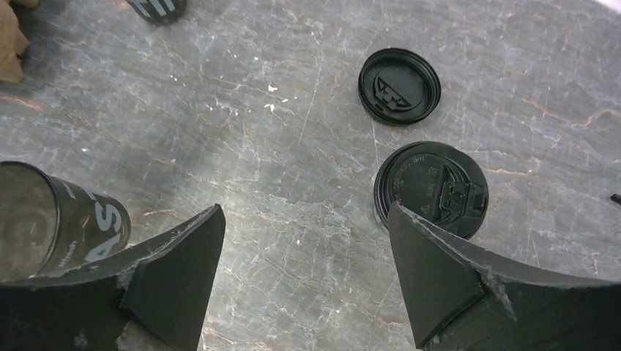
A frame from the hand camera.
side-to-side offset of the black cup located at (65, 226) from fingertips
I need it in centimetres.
15.6 cm left
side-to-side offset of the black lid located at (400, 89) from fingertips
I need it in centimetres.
10.6 cm right
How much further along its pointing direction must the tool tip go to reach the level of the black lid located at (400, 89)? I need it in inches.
8.8 in
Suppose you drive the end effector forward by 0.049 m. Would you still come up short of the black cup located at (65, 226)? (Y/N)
N
